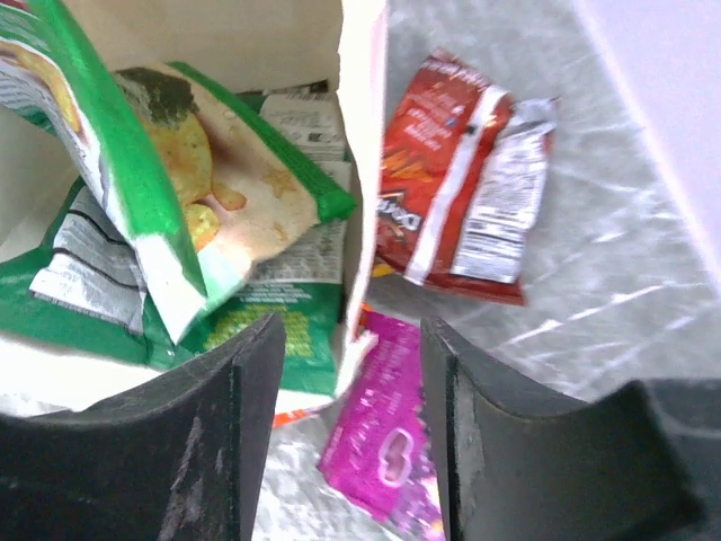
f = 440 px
(1) How far must the arm move sideways so the gripper is aligned with the packet at [466, 149]? Use cm. No need to be exact. Tell me briefly.
Solution: I'd say 9 cm right.
(2) Would the packet at [466, 149] remain out ahead of the end effector after it moves 54 cm forward?
Solution: No.
